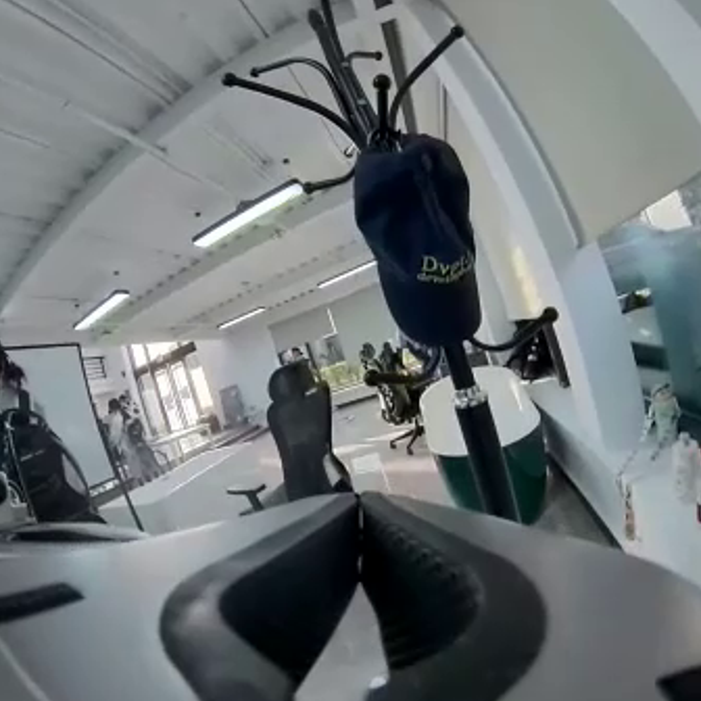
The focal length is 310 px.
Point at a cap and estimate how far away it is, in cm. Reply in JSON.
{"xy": [412, 195], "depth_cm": 30.7}
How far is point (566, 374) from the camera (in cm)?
187.4
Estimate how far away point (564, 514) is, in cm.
130.9
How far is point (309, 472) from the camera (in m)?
1.53
